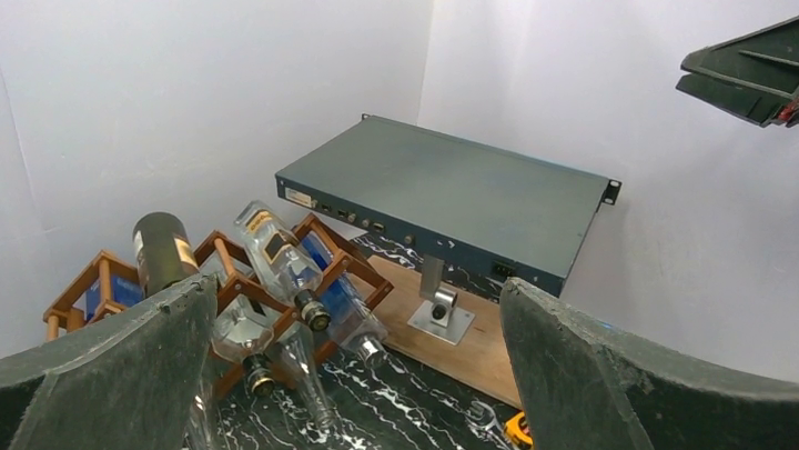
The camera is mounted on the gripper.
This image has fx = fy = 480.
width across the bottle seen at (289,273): 6.9 cm
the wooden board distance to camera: 83.1 cm
